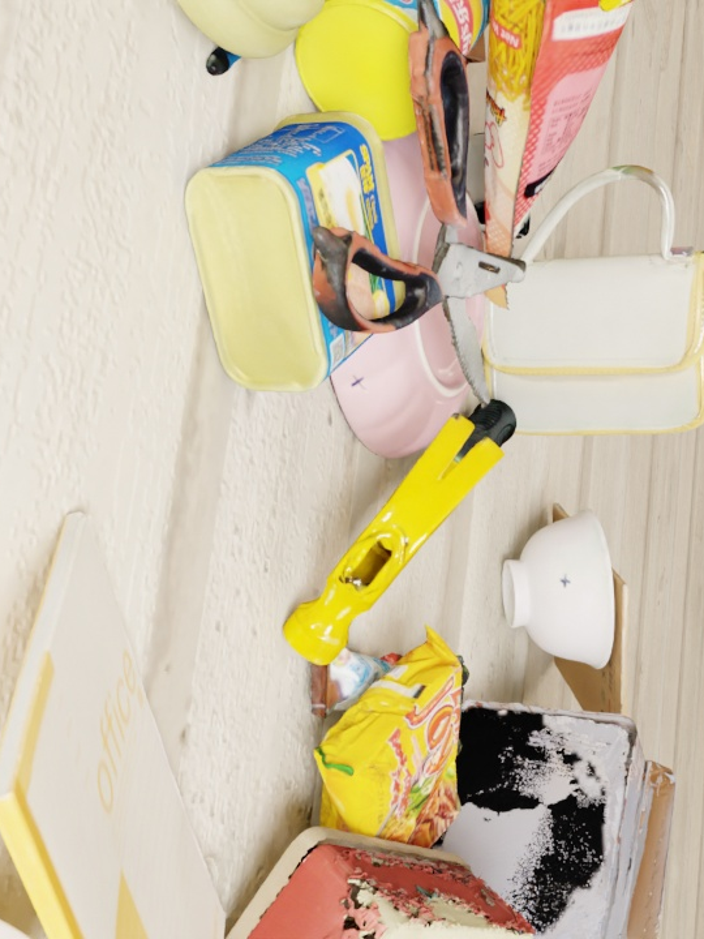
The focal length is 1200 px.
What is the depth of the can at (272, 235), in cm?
51.6
